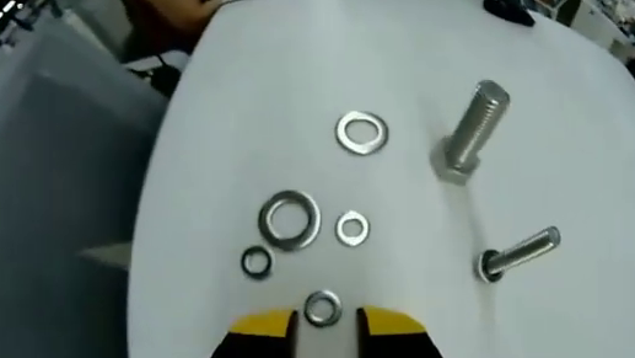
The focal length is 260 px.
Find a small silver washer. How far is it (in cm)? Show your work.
Position in the image: (321, 308)
Opposite edges: (303, 309), (342, 309)
Apparent span = 342 - 303 = 39 px
True span ≈ 1.9 cm
Distance from the camera = focal length × true span / apparent span = 260 × 1.9 / 39 = 12.7 cm
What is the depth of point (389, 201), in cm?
14.8
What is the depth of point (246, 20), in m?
0.27
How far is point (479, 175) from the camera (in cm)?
15.1
